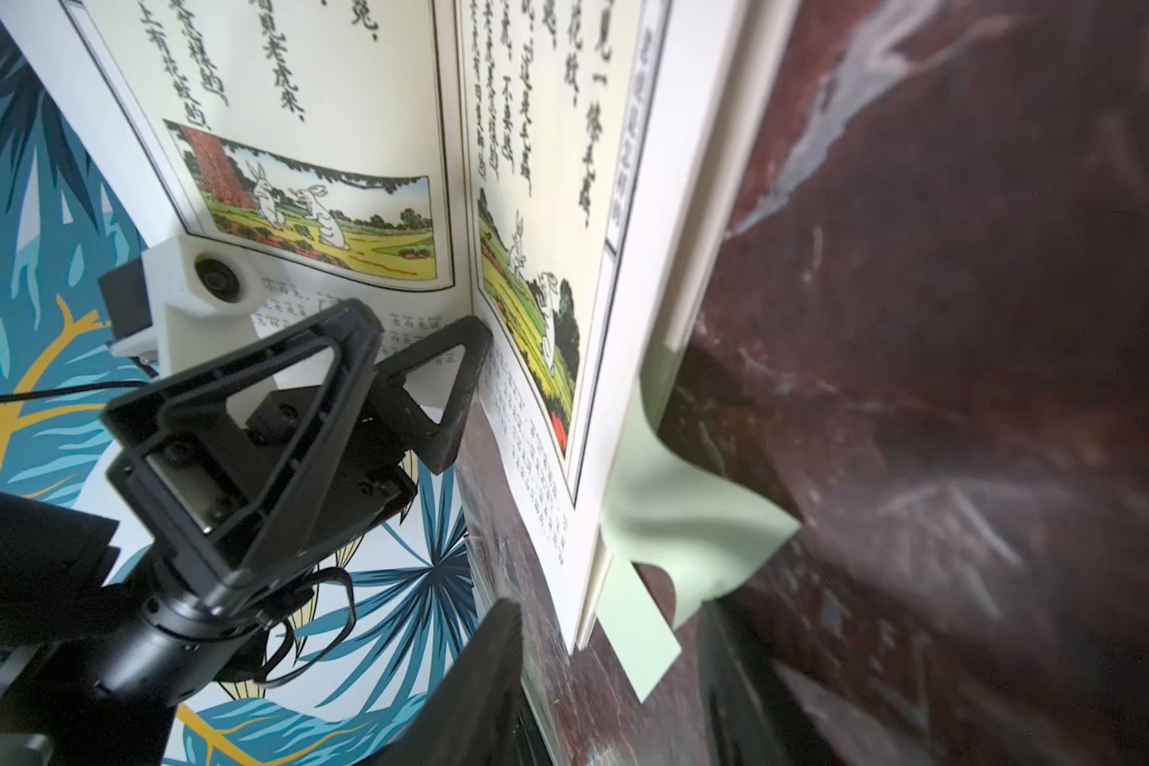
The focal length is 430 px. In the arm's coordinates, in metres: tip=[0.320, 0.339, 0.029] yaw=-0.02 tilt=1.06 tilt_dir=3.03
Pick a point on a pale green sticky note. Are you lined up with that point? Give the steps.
Pale green sticky note: pixel (642, 641)
Spot straight below the gripper: (680, 584)
Gap right in the picture ≈ -0.019 m
Gap up in the picture ≈ -0.039 m
Picture right, in the arm's axes = (cos(yaw), sin(yaw)) = (cos(-0.02), sin(-0.02)) = (1.000, -0.020)
Picture up, in the arm's axes = (-sin(yaw), cos(yaw)) = (0.020, 1.000)
Move = gap right * picture right + gap up * picture up = -0.019 * (1.000, -0.020) + (-0.039) * (0.020, 1.000) = (-0.020, -0.039) m
Goal = tip + move = (0.320, 0.339) + (-0.020, -0.039) = (0.300, 0.300) m
Distance to move = sqrt((-0.020)^2 + (-0.039)^2) = 0.044 m
Lined up (within 0.02 m)? 0.044 >= 0.02, so no
